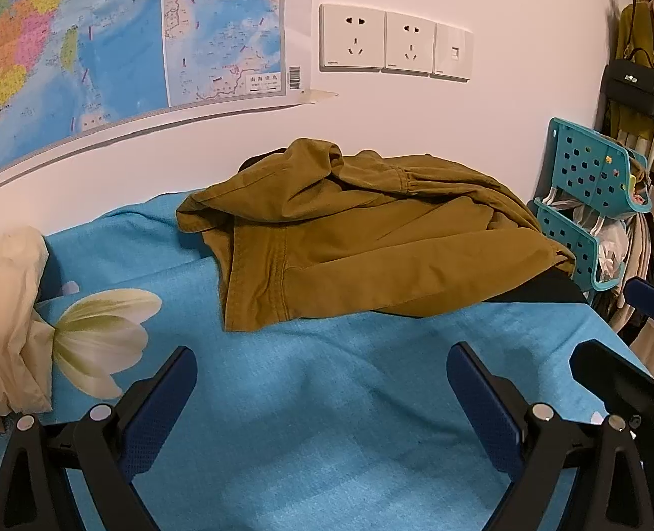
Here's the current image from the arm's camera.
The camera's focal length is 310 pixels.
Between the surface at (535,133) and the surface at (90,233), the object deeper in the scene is the surface at (535,133).
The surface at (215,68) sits 303 millimeters from the camera.
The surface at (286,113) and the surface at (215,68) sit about 113 millimeters from each other.
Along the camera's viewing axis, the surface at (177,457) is 160 millimeters out.
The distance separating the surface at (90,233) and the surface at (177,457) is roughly 310 millimeters.
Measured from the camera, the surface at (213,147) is 351 millimeters away.
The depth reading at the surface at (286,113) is 365 millimeters.
